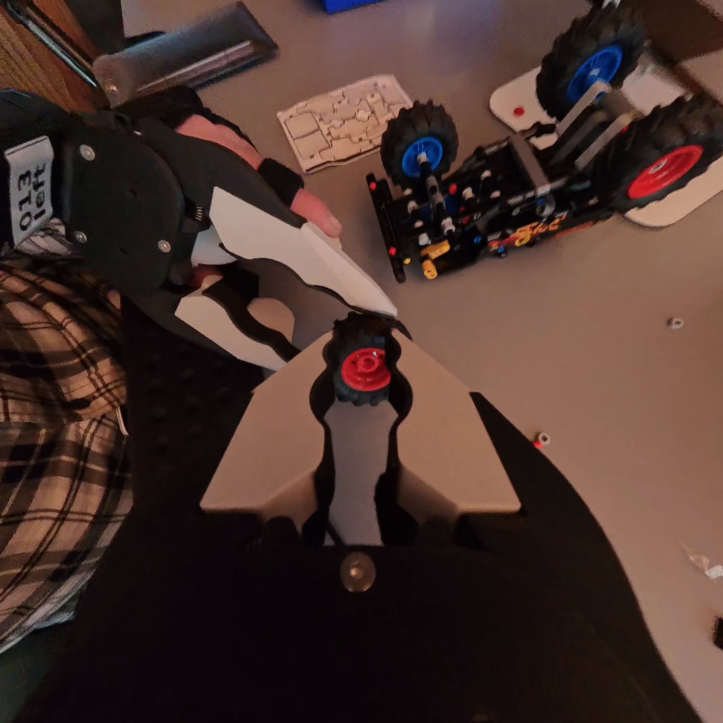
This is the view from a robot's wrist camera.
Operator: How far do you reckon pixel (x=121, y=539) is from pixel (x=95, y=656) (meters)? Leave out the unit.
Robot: 0.018
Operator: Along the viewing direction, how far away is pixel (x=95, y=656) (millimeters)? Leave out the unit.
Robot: 43
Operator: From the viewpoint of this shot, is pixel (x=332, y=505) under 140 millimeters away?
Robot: No.
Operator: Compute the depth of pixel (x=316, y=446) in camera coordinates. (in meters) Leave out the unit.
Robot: 0.076
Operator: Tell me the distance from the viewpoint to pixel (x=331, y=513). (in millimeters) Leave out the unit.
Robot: 207
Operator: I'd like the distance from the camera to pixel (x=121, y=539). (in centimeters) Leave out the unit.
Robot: 5.7
